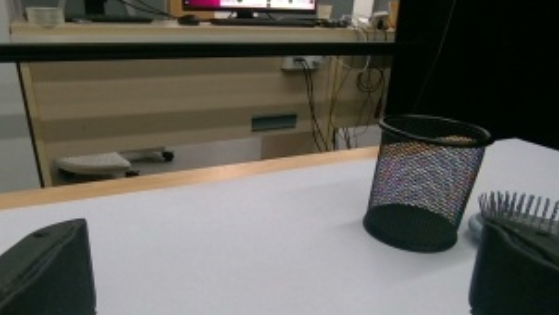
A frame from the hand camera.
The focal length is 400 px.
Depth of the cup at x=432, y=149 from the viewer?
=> 303mm
